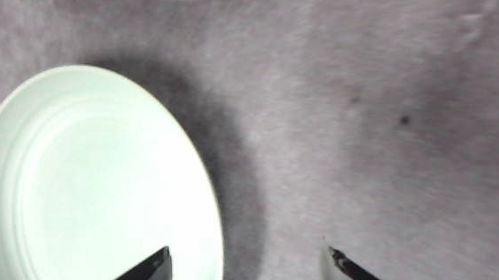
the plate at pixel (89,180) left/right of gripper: left
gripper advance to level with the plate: 12.7 cm
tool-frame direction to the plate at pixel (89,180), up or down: down
